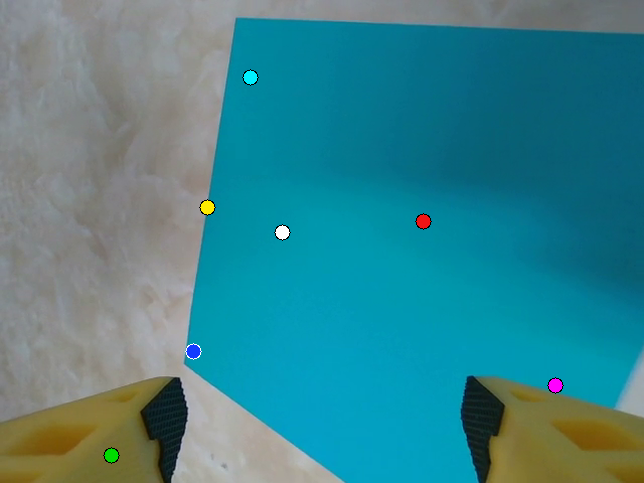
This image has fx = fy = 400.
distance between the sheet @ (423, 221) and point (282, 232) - 6.7 centimetres
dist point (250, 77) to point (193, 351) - 15.2 centimetres
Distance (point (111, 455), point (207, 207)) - 16.0 centimetres
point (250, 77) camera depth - 18.7 centimetres
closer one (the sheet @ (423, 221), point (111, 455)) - point (111, 455)
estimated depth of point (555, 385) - 12.7 centimetres
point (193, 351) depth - 22.9 centimetres
